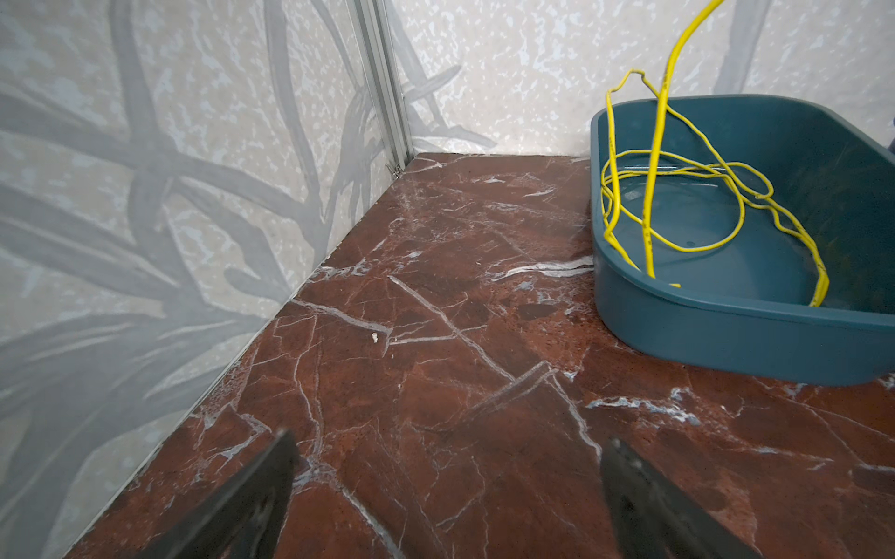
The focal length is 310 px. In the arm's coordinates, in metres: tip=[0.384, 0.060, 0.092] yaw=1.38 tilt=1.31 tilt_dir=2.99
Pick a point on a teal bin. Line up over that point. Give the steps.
Teal bin: at (738, 321)
Spot straight below the gripper: (466, 533)
Offset right in the image ≈ 0.134 m
Offset up in the image ≈ 0.057 m
Image right, in the arm's axes = (cos(yaw), sin(yaw)) = (cos(1.38), sin(1.38)) = (0.190, 0.982)
Image up, in the arm's axes = (-sin(yaw), cos(yaw)) = (-0.982, 0.190)
Move = offset right × image right + offset up × image up = 0.134 × (0.190, 0.982) + 0.057 × (-0.982, 0.190) = (-0.031, 0.142) m
Target = tip + move = (0.384, 0.060) + (-0.031, 0.142) = (0.353, 0.202) m
Distance to move = √((-0.031)² + 0.142²) = 0.145 m
Lined up before the move (within 0.02 m)? 0.145 ≥ 0.02, so no
